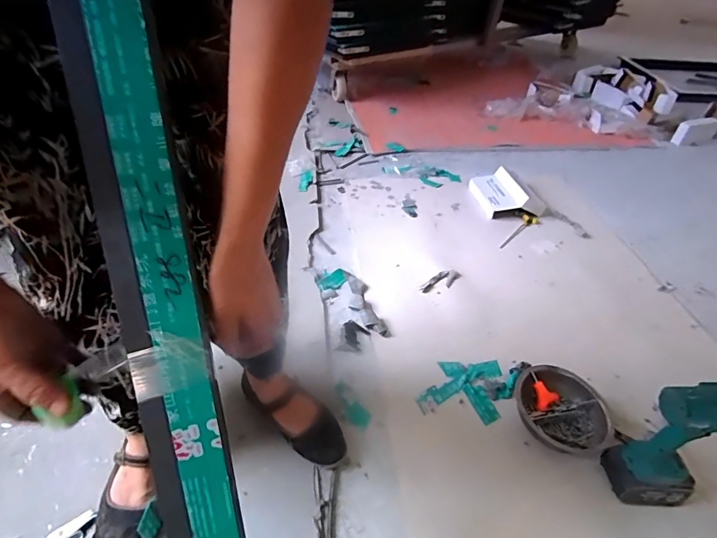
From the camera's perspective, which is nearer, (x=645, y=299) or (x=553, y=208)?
(x=645, y=299)

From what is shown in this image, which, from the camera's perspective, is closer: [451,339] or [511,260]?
[451,339]

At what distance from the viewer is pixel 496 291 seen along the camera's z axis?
3.754ft

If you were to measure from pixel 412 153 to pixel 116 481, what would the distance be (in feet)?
4.68

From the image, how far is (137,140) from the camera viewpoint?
0.35 m

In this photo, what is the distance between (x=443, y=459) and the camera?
0.81m

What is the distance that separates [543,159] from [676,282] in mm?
695

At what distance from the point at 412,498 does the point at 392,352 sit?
31.3cm

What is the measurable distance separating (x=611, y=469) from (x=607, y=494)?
47 mm

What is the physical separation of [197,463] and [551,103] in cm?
218.1

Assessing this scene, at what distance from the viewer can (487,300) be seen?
1.11 metres

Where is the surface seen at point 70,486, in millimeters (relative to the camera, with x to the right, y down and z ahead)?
(-502, 378, 751)

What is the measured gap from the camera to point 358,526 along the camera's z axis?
0.71 metres

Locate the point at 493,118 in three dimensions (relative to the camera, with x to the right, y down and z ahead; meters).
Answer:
(0.637, -0.710, 2.031)

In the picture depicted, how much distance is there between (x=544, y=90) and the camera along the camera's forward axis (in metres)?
2.15

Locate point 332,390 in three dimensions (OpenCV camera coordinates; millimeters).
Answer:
(-56, 260, 923)

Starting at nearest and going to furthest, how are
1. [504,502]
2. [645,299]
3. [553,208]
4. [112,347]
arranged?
[112,347] < [504,502] < [645,299] < [553,208]

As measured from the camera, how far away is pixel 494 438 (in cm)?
83.6

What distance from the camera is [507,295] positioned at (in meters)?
1.14

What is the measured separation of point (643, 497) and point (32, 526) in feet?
3.31

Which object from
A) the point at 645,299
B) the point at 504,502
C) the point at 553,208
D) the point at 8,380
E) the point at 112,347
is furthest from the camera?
the point at 553,208

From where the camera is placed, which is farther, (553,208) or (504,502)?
(553,208)

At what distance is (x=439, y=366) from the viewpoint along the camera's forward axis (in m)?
0.95
